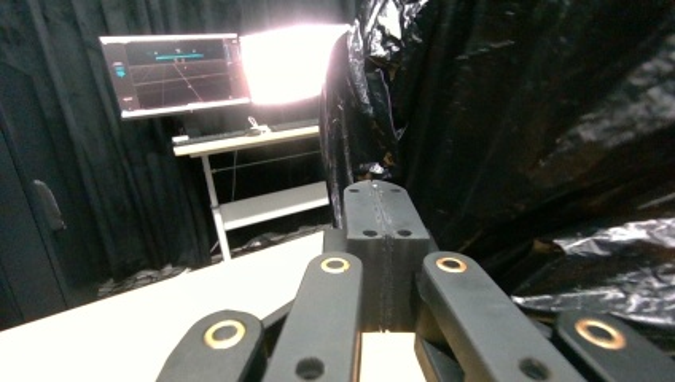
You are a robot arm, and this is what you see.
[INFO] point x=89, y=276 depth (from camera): 161.9 centimetres
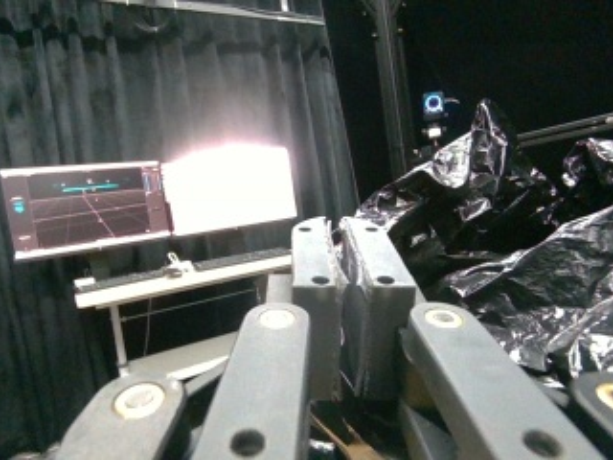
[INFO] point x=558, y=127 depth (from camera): 110.5 centimetres
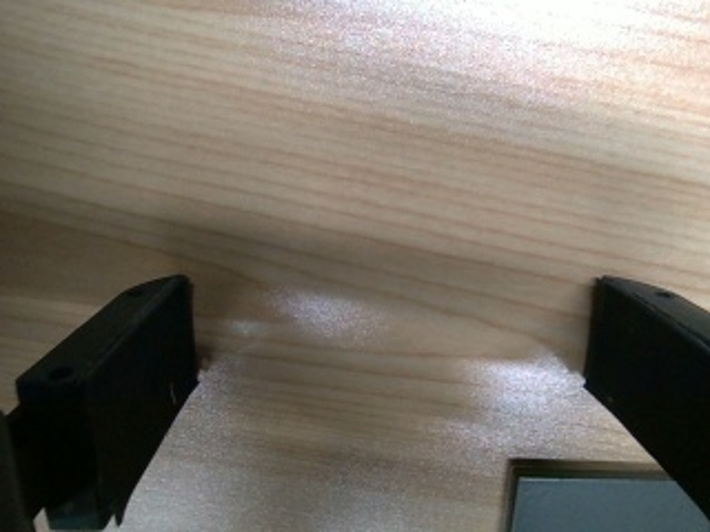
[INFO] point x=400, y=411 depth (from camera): 10.5 centimetres
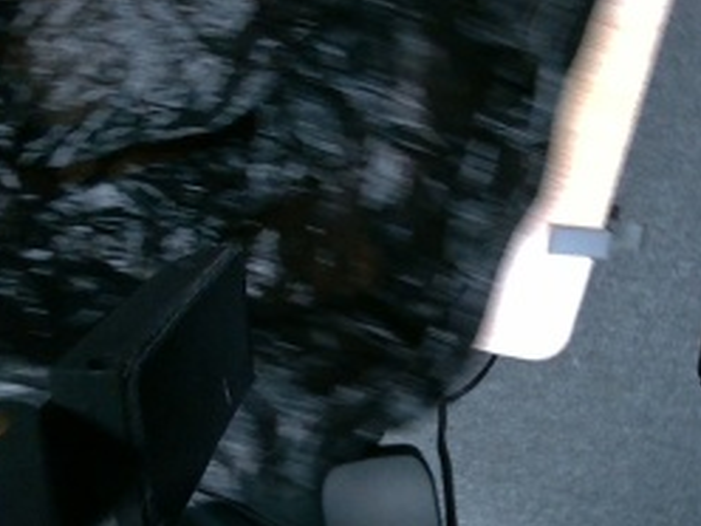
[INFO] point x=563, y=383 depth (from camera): 114.5 centimetres
